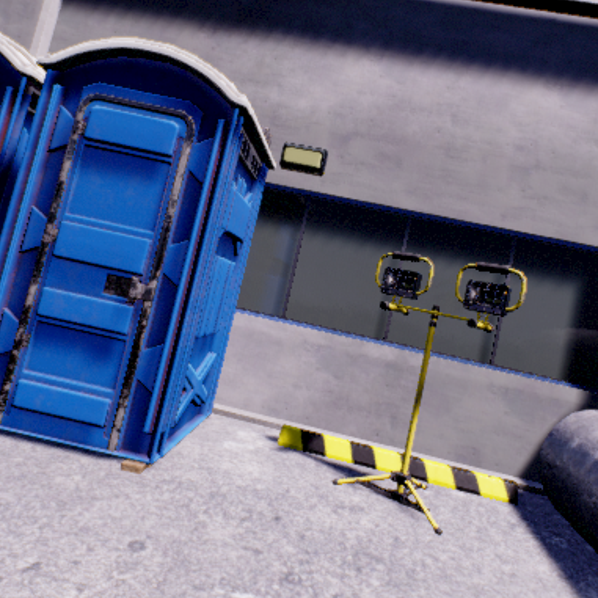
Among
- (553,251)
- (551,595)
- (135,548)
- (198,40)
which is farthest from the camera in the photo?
(198,40)

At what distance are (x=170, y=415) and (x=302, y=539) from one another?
1278mm

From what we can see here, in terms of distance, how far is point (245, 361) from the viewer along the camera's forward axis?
5598 mm

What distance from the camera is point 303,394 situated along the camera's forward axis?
5.50m

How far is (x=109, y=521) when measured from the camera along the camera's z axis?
2834 mm

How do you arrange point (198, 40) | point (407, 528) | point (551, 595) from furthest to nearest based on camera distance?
1. point (198, 40)
2. point (407, 528)
3. point (551, 595)

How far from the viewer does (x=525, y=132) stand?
521 centimetres

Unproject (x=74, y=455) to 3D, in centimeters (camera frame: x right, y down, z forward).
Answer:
(-151, 104, 360)

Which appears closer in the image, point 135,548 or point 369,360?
point 135,548

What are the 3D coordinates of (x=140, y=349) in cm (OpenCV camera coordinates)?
(-109, 33, 362)

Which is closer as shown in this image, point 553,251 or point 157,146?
point 157,146

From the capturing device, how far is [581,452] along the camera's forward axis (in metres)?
3.92

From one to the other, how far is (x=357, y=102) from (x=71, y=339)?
3.83 m

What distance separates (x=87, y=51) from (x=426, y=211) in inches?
138

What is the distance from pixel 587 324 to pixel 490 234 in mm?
1379

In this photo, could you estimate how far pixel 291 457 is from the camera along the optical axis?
4.51 metres

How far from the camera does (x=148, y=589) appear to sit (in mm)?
2334

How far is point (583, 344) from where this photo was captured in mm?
5208

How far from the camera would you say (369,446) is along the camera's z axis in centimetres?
479

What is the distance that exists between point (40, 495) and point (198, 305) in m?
1.46

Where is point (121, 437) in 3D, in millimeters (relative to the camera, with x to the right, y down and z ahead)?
(-1209, 933, 3638)

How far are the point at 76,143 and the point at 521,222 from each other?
430 centimetres

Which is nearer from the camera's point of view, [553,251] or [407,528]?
[407,528]
